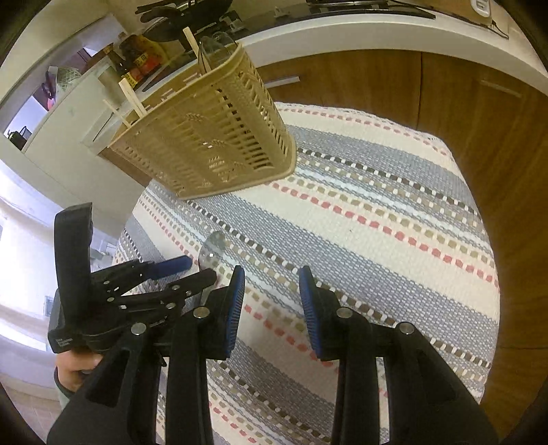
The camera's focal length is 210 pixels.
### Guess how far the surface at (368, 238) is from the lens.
172 millimeters

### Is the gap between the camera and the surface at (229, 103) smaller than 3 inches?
No

